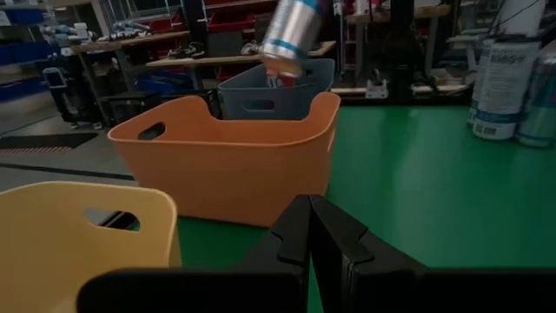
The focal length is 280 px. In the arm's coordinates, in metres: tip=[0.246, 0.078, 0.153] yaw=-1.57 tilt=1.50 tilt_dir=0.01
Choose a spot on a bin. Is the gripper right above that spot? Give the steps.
Bin: at (232, 168)
Going straight down, the gripper lands: below the image
Gap right in the image ~ -0.068 m
Gap up in the image ~ 0.183 m
Image right, in the arm's axes = (cos(yaw), sin(yaw)) = (cos(-1.57), sin(-1.57)) = (0.001, -1.000)
Image up, in the arm's axes = (-sin(yaw), cos(yaw)) = (1.000, 0.001)
Move = gap right * image right + gap up * image up = -0.068 * (0.001, -1.000) + 0.183 * (1.000, 0.001) = (0.183, 0.068) m
Target = tip + move = (0.246, 0.078) + (0.183, 0.068) = (0.429, 0.146) m
Distance to move = sqrt(0.183**2 + 0.068**2) = 0.195 m
Lined up (within 0.02 m)? 0.195 >= 0.02, so no
